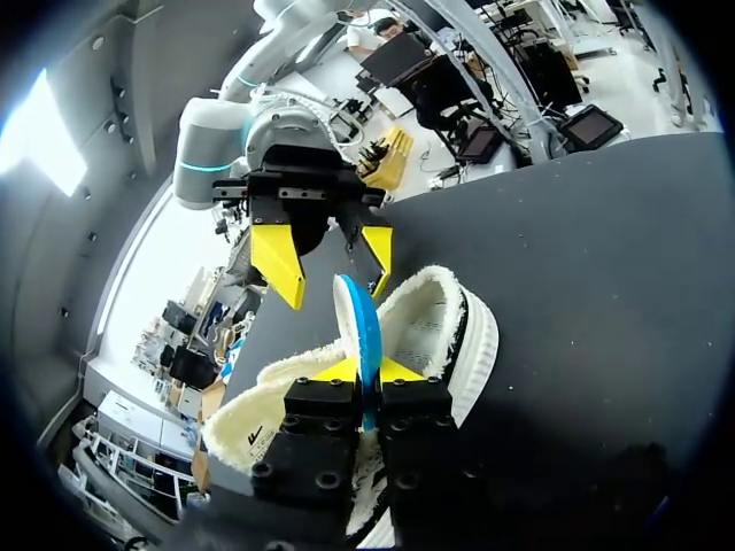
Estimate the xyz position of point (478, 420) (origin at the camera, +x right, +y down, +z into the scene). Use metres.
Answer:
(0.067, 0.094, 0.117)

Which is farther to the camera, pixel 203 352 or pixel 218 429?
pixel 203 352

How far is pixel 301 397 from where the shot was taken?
72mm

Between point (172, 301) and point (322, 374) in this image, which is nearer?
point (322, 374)

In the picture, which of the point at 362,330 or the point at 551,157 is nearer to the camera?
the point at 362,330

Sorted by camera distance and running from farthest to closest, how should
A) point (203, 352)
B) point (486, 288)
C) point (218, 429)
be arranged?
point (203, 352) > point (486, 288) > point (218, 429)

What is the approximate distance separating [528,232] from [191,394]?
13.109 ft

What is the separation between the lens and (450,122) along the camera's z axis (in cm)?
162.9

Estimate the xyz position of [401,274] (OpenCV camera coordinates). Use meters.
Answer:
(0.033, 0.006, 0.248)

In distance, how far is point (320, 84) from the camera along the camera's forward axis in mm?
5097

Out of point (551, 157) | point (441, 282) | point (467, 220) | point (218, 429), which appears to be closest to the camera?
point (218, 429)

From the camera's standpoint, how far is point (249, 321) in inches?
49.35

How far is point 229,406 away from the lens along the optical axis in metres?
0.098

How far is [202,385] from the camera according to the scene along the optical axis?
2541mm

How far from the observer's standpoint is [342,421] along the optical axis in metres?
0.067

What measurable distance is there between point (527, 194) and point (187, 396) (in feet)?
13.257

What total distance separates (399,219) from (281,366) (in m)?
0.237

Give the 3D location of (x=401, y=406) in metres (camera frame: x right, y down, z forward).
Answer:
(0.011, 0.046, 0.071)

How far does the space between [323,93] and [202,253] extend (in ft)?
16.424

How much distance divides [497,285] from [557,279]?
4.7cm

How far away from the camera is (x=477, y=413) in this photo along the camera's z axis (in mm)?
121

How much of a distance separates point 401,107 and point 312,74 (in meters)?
3.669

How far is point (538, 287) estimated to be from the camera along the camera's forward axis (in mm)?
135
